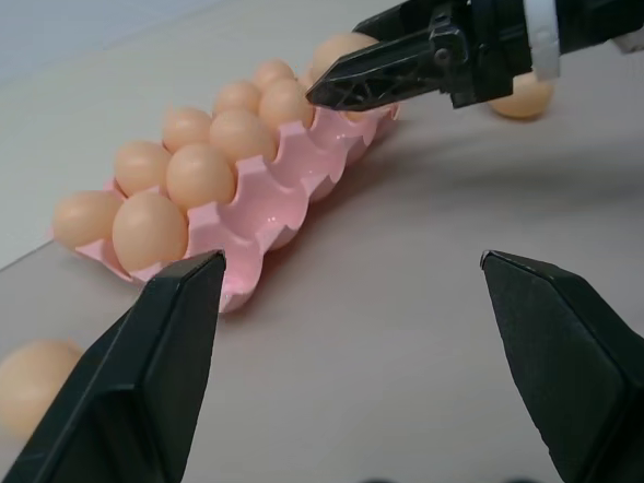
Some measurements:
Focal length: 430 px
the surface at (287, 140) depth (from camera) (millimetres) = 283
estimated depth of the surface at (619, 16) (millimetres) = 163
the surface at (303, 281) to the surface at (205, 118) dist (millimetres) = 144
